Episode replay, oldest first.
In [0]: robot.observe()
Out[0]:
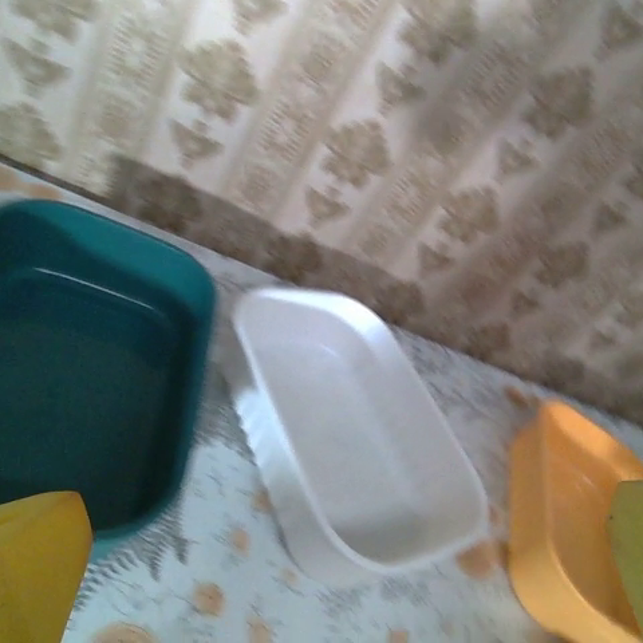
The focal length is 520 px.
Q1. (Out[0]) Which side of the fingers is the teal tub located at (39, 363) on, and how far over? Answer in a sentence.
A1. The sideways correction needed to align the end effector with the teal tub located at (39, 363) is 0.208 m to the left.

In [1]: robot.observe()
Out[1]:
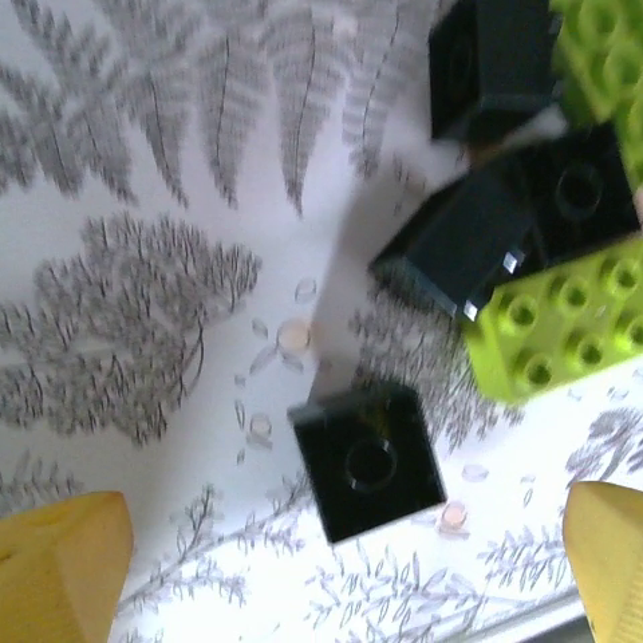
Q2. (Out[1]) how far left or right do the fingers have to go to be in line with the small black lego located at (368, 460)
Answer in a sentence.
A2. Measured sideways from the fingers, the position of the small black lego located at (368, 460) is 0.006 m to the right.

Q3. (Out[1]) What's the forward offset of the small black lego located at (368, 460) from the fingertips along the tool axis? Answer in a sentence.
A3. The forward distance from the fingertips along the tool axis to the small black lego located at (368, 460) is 0.030 m.

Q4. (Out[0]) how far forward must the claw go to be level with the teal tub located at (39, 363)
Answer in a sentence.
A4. The forward distance from the fingertips along the tool axis to the teal tub located at (39, 363) is 0.239 m.

